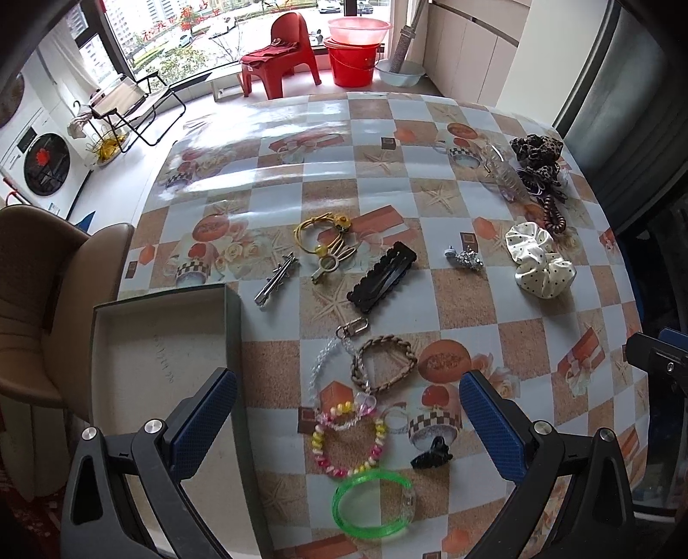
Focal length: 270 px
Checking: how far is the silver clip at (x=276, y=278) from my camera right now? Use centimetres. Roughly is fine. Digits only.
26

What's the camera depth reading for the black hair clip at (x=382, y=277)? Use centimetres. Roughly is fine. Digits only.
25

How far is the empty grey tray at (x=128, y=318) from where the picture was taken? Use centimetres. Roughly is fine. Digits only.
24

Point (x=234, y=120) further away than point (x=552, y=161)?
yes

